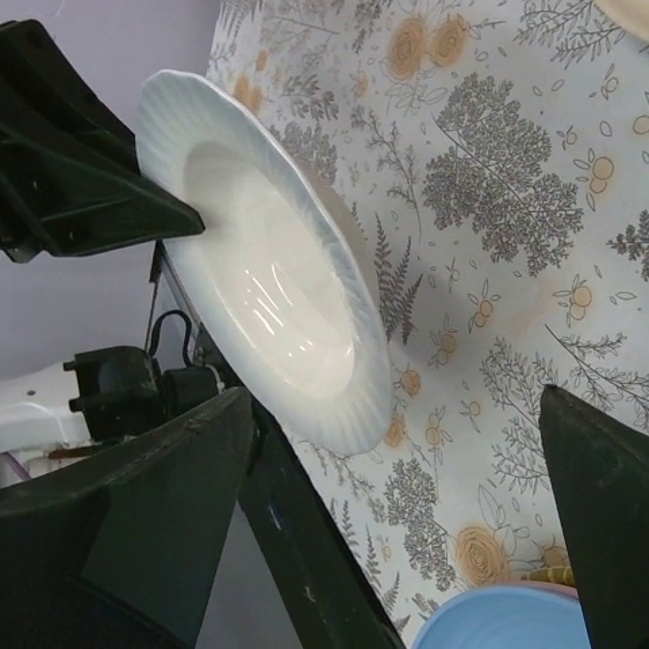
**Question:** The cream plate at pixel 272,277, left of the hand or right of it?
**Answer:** Left.

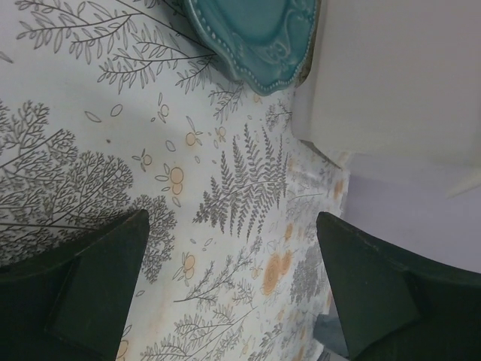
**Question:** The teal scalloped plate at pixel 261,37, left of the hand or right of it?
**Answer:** Right.

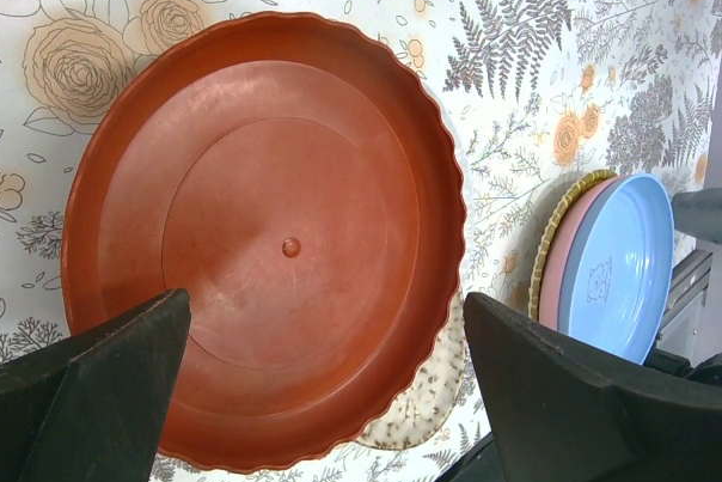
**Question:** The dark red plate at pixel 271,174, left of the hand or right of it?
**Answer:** Left.

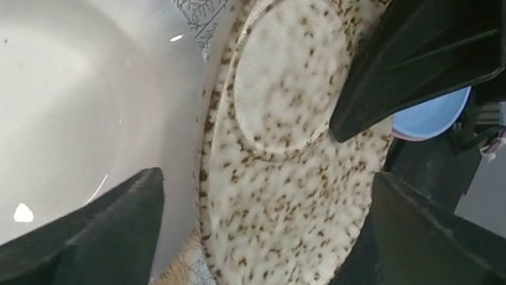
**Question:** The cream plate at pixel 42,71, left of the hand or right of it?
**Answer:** Left.

